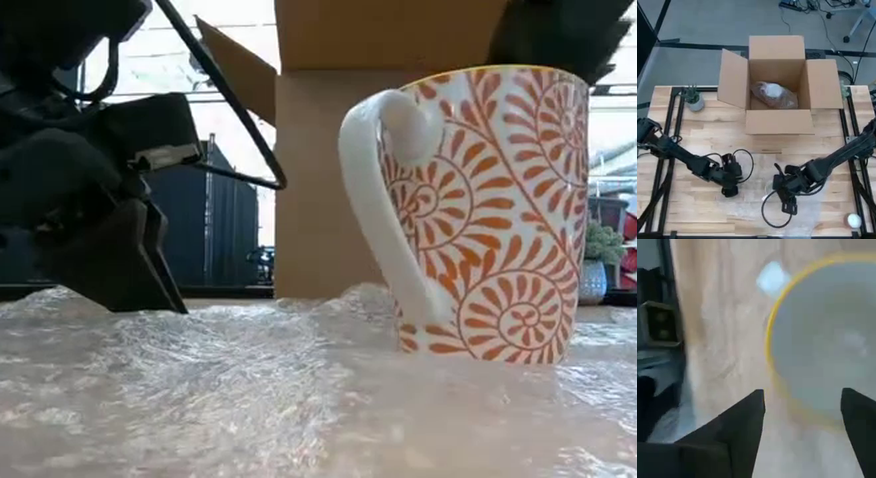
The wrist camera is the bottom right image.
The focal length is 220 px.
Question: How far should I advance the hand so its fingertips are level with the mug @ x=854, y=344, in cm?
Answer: Still 10.6 centimeters.

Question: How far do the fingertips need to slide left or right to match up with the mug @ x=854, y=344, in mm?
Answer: Around 60 millimeters right.

